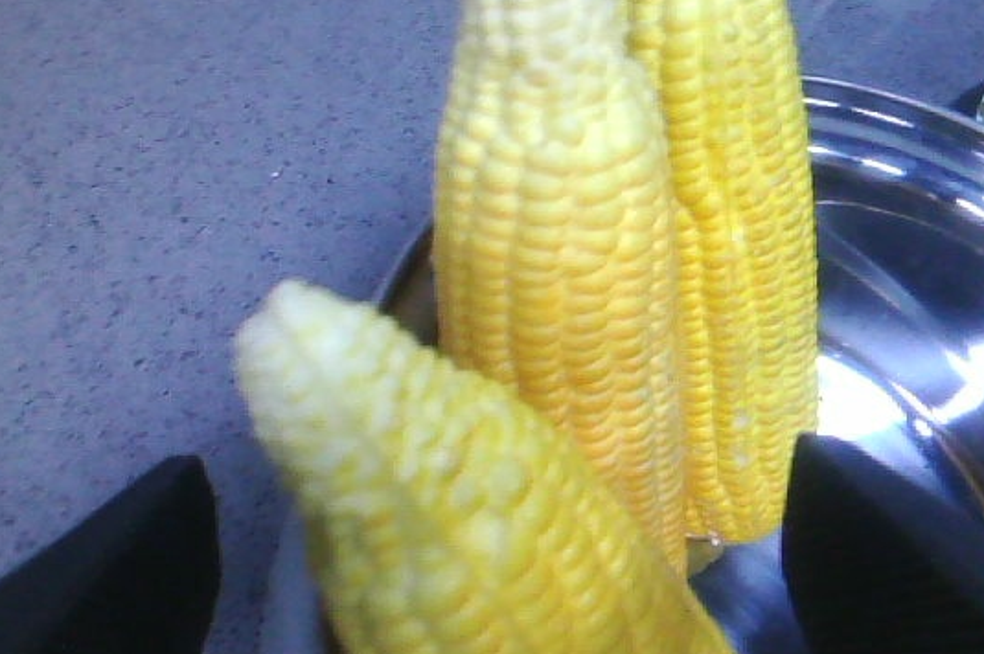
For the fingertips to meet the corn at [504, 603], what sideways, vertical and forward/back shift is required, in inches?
0.0 inches to the right, 0.2 inches down and 0.6 inches back.

